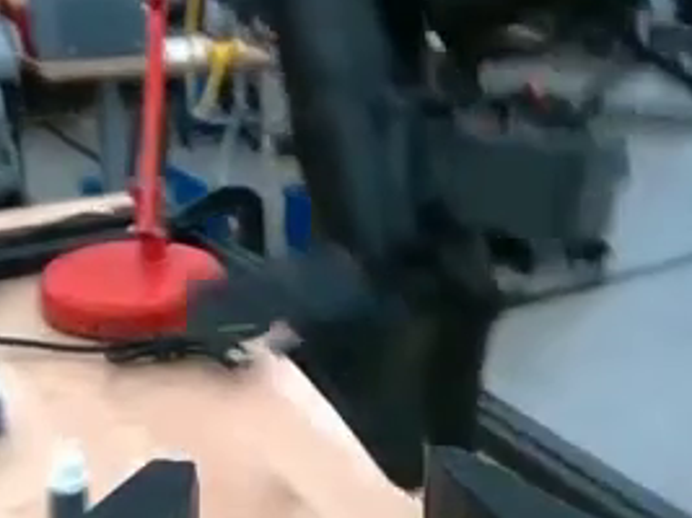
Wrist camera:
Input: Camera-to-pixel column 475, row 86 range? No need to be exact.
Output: 12 in
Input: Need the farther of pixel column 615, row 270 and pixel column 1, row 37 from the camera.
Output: pixel column 615, row 270
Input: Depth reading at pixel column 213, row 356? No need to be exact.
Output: 23 in
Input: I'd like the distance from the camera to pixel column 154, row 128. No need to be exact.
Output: 26 in
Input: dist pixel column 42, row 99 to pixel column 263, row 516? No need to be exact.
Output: 87 in
